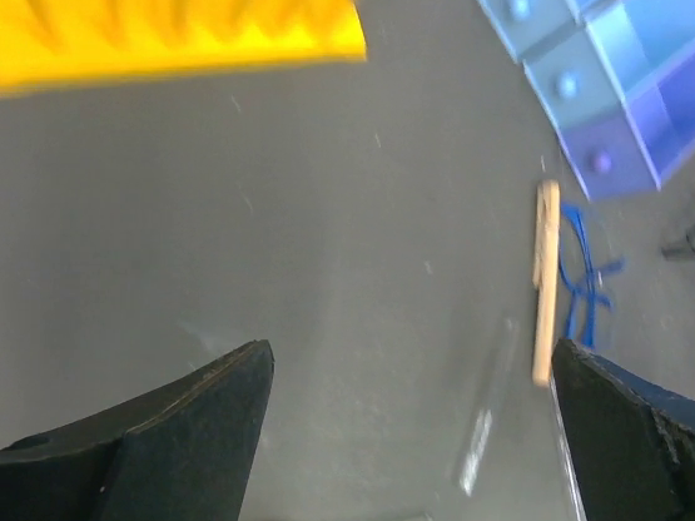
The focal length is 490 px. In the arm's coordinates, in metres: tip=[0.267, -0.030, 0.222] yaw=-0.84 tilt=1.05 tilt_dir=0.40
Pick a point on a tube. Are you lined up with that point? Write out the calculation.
Tube: at (486, 408)
Where the gripper would land if it went straight down: (266, 344)
Offset right in the picture ≈ 0.186 m
Offset up in the picture ≈ -0.058 m
Picture right, in the arm's axes = (cos(yaw), sin(yaw)) = (cos(-0.84), sin(-0.84)) = (0.667, -0.745)
Picture up, in the arm's axes = (-sin(yaw), cos(yaw)) = (0.745, 0.667)
Move = offset right × picture right + offset up × picture up = 0.186 × (0.667, -0.745) + (-0.058) × (0.745, 0.667) = (0.081, -0.177) m
New position = tip + move = (0.267, -0.030) + (0.081, -0.177) = (0.348, -0.207) m
Distance to move = √(0.081² + (-0.177)²) = 0.195 m
Lined up (within 0.02 m)? 0.195 ≥ 0.02, so no
